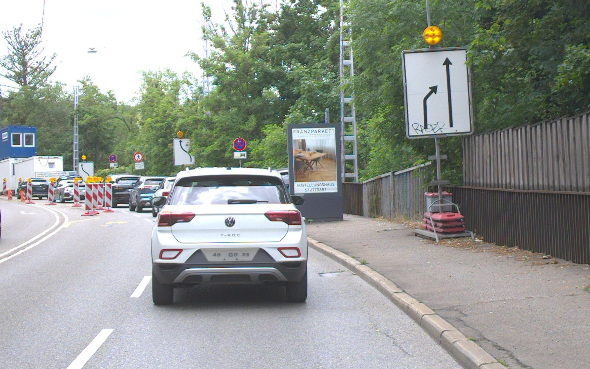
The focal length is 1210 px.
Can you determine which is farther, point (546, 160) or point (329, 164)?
point (329, 164)

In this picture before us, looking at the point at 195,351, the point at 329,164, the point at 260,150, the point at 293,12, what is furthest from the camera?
the point at 293,12

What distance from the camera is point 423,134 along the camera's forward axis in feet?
73.4

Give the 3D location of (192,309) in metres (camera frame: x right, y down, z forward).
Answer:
(-1.12, 1.37, 13.33)

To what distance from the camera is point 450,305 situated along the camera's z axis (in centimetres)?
1232

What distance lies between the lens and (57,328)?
11679mm

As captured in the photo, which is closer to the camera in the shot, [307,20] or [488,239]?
[488,239]

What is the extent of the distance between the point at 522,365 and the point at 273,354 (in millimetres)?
2261

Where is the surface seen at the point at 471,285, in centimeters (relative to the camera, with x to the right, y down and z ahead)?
(207, 117, 1421)

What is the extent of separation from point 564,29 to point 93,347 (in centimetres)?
1523

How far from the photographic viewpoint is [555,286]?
44.2 ft

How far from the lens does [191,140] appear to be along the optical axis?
235 ft

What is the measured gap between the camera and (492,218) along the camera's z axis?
21.3m

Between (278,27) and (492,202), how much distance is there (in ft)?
164

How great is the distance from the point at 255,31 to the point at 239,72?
95.6 inches

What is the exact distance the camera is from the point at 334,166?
105 ft

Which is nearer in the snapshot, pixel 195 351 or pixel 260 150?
pixel 195 351

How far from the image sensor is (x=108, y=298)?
47.6ft

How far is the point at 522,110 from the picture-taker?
2284 cm

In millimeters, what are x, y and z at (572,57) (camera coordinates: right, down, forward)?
(5145, -2343, 22519)

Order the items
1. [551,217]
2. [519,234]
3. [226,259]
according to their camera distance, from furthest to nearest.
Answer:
[519,234]
[551,217]
[226,259]

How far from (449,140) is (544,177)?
21.1 feet

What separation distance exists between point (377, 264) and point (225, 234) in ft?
18.3
